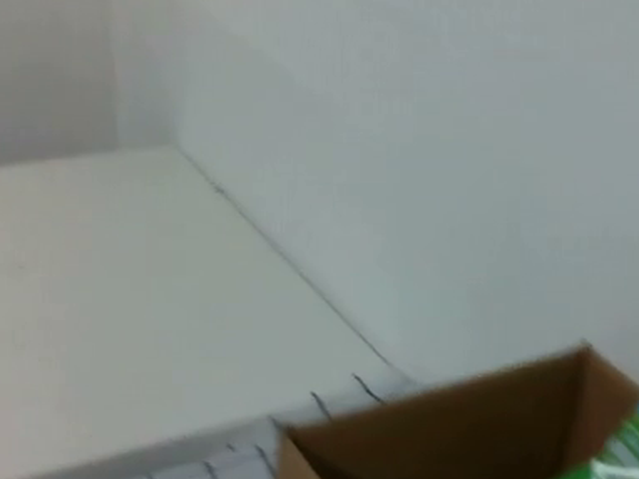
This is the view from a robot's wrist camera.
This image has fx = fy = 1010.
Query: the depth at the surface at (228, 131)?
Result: About 116.2 cm.
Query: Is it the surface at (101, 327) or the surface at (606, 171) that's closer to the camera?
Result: The surface at (606, 171).
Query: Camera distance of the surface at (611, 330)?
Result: About 61.4 cm.
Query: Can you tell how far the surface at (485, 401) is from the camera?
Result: About 62.4 cm.
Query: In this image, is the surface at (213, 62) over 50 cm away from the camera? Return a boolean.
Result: True
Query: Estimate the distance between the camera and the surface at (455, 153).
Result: About 73.8 cm.
